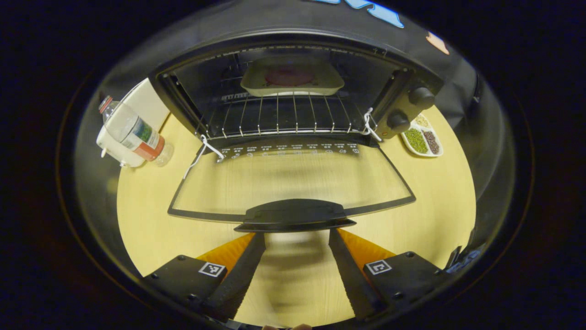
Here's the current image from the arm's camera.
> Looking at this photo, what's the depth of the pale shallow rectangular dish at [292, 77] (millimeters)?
205 mm.
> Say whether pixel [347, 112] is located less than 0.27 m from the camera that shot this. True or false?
True.
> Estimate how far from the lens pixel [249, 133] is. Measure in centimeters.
18.5 cm.
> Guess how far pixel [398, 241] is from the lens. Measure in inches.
6.3 in.
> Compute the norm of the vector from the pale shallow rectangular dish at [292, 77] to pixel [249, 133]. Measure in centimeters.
13.4 cm.
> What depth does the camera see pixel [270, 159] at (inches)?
8.3 in.
